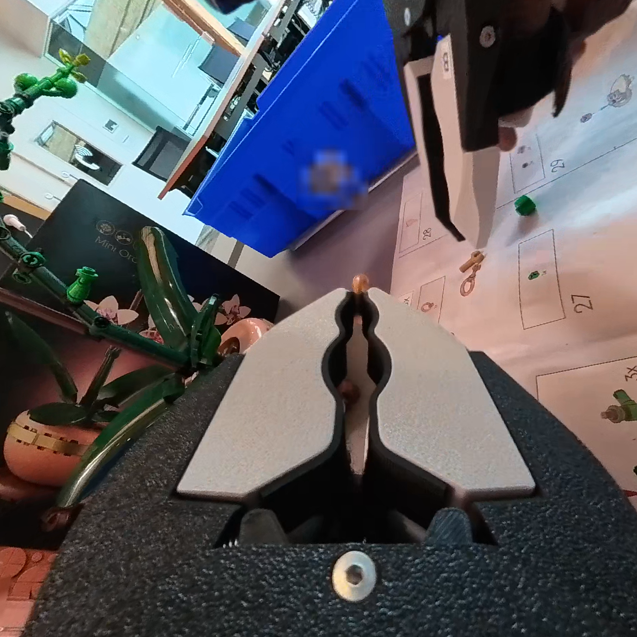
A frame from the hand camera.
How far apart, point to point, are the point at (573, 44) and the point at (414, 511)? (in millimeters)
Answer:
197
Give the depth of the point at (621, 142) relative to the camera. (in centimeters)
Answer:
16.3
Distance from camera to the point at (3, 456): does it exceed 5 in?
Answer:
Yes
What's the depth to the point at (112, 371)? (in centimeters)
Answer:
28.2
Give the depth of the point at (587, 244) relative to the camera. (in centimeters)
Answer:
15.3
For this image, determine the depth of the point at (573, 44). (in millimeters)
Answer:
149
